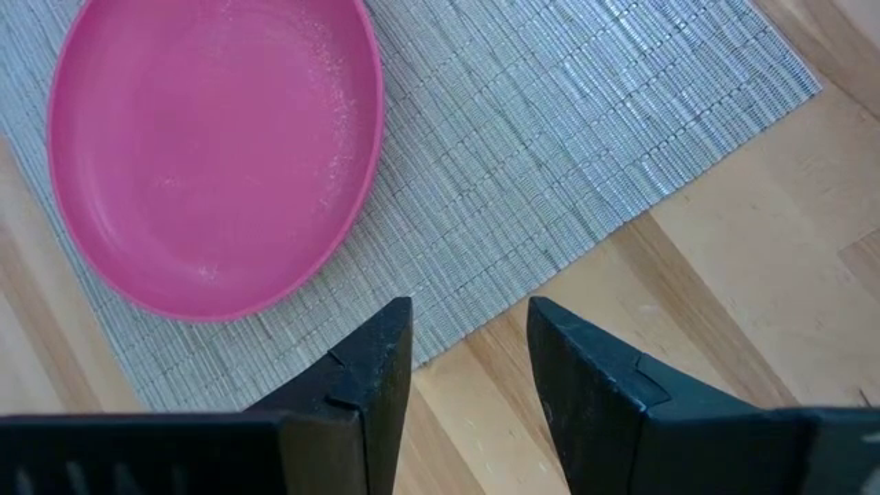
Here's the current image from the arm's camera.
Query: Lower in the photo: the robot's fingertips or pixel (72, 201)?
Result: The robot's fingertips.
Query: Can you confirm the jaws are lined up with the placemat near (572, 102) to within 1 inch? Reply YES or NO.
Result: NO.
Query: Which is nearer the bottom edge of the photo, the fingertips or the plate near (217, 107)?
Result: The fingertips.
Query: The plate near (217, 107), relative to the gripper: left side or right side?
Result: Left.
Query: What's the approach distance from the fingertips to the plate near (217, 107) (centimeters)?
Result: Around 15.1 centimeters.
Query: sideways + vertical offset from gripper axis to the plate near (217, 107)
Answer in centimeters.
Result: Left by 12.7 centimeters / up by 4.1 centimeters.
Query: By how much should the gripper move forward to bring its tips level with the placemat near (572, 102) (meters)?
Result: Around 0.106 meters.
